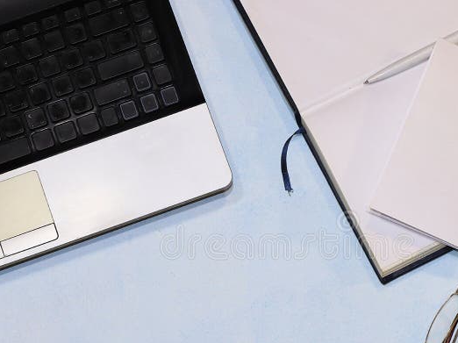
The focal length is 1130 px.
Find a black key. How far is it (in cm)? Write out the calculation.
Pixel: (120, 65)
Edges: (98, 73), (141, 57)
Span in the image = sqrt((141 - 98)**2 + (73 - 57)**2) = 46 px
Actual span ~ 3.7 cm
Depth = focal length * actual span / span in the image = 1130 * 3.7 / 46 = 90.9 cm
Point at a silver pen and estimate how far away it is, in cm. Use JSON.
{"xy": [450, 38], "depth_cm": 91.1}
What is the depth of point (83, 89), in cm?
91.6
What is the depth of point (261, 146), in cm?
94.7
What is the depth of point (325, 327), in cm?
92.1
